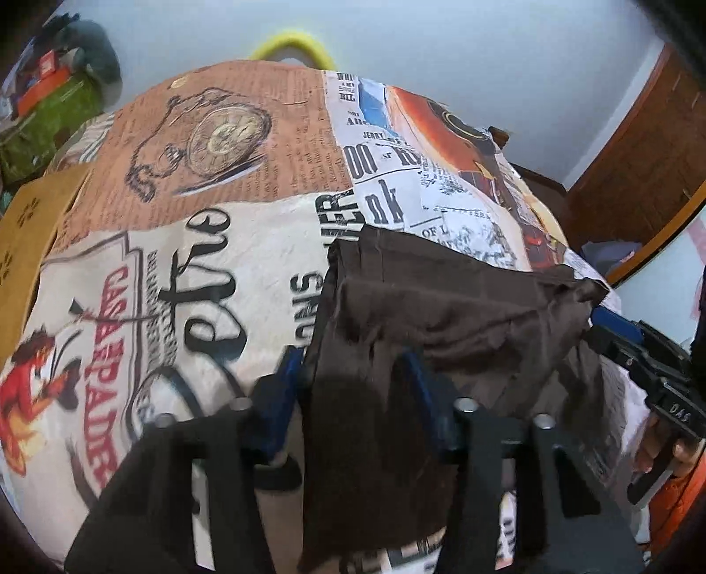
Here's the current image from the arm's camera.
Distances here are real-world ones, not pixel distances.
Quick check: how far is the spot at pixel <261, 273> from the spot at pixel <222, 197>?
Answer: 144 mm
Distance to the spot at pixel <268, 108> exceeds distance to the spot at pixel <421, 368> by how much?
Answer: 234 mm
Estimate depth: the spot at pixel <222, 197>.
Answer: 268 mm
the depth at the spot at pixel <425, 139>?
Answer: 397 mm
